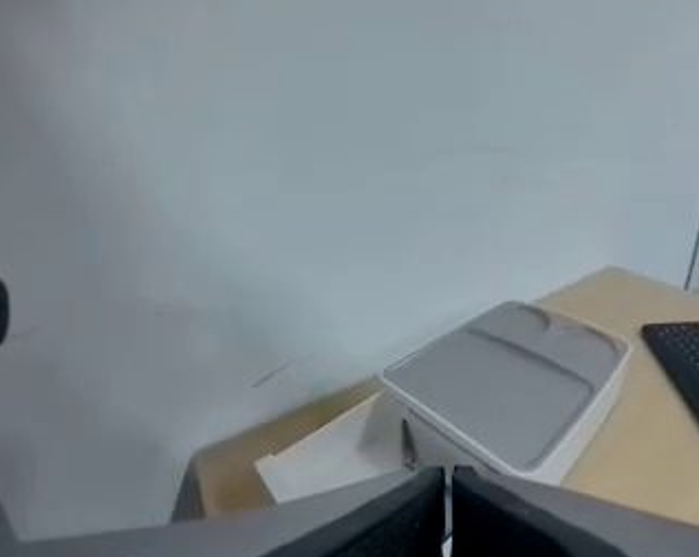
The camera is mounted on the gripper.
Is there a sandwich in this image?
No
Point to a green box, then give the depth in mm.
I don't see any green box in this image.
